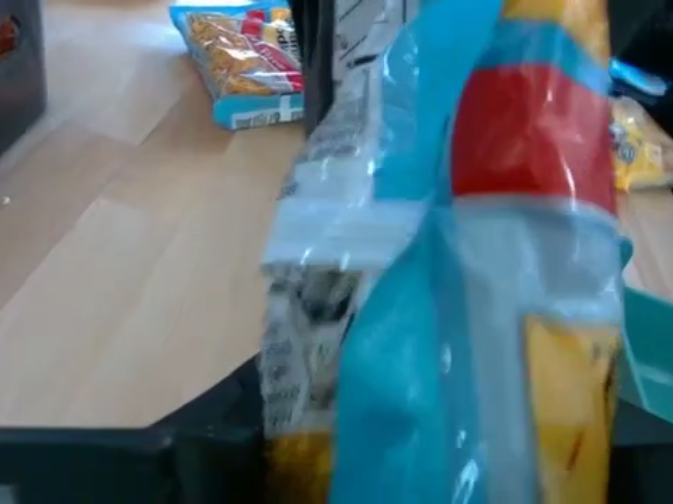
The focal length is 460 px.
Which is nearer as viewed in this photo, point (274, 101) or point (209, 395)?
point (209, 395)

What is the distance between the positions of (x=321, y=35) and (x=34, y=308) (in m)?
0.18

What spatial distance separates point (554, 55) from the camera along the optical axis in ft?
0.19

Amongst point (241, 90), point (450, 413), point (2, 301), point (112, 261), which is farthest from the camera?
point (241, 90)

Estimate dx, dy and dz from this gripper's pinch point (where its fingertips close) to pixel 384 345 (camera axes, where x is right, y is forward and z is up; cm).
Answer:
(-0.6, -5.4, 0.9)

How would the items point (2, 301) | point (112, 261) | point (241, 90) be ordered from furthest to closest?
point (241, 90) > point (112, 261) > point (2, 301)

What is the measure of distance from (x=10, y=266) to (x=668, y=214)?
53.3 cm

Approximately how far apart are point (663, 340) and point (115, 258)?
323mm

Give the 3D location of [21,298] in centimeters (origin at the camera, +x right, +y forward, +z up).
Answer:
(-14.2, 20.5, -2.1)

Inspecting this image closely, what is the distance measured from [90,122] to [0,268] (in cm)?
12.0

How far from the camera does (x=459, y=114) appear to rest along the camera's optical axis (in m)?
0.06

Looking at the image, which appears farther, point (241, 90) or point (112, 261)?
point (241, 90)

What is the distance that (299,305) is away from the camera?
6.3 centimetres

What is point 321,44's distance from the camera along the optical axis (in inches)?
4.27

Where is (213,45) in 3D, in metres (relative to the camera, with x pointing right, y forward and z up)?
(-0.090, 0.334, 0.152)

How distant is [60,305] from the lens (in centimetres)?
20.8

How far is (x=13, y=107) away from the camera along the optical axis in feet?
0.81

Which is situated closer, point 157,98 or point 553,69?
point 553,69

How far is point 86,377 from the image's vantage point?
19.2cm

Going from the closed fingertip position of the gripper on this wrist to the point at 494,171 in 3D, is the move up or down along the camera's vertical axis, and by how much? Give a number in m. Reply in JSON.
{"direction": "up", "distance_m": 0.030}

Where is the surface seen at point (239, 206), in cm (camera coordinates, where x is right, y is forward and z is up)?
(-6.0, 28.0, 2.8)

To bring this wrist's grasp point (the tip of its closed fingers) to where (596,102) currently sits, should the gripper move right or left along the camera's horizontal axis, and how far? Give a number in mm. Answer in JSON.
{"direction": "right", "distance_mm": 22}

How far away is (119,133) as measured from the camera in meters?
0.29

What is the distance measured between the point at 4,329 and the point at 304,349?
0.629 ft

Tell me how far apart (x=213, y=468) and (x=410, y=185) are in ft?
0.14

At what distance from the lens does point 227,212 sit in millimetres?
275

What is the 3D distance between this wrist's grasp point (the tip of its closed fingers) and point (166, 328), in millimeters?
142
